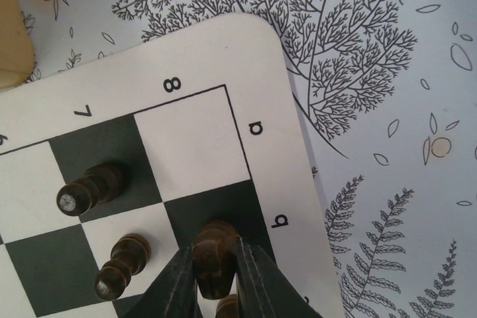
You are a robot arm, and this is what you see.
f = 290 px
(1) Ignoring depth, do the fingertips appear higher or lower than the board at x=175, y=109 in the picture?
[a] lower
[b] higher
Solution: [a]
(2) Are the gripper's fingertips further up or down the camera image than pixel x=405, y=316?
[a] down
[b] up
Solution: [b]
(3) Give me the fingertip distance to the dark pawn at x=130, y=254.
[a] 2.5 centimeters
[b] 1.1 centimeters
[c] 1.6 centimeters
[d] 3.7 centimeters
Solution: [d]
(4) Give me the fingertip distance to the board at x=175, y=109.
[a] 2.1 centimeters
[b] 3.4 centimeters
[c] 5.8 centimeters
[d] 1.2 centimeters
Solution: [c]
